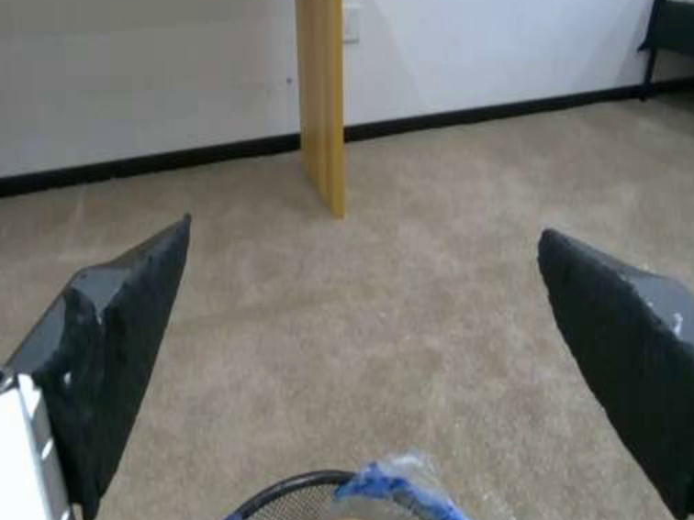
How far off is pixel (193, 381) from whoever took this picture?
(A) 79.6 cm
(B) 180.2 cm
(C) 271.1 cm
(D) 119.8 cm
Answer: A
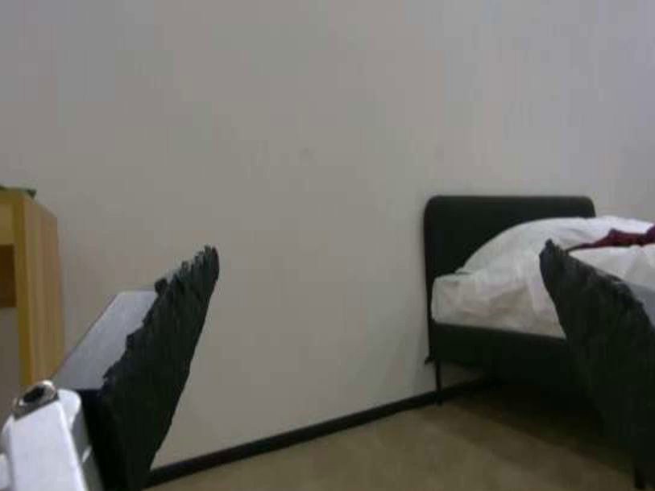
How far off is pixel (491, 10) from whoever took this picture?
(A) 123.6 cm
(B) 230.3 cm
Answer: B
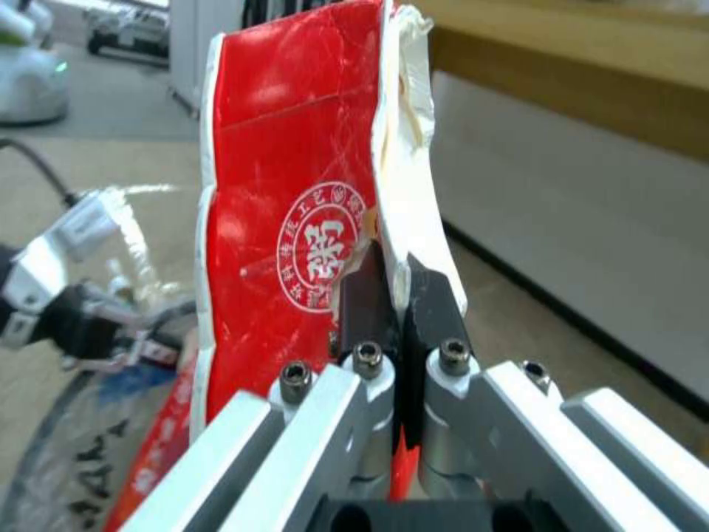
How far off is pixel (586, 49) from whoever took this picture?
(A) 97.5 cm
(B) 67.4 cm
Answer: A
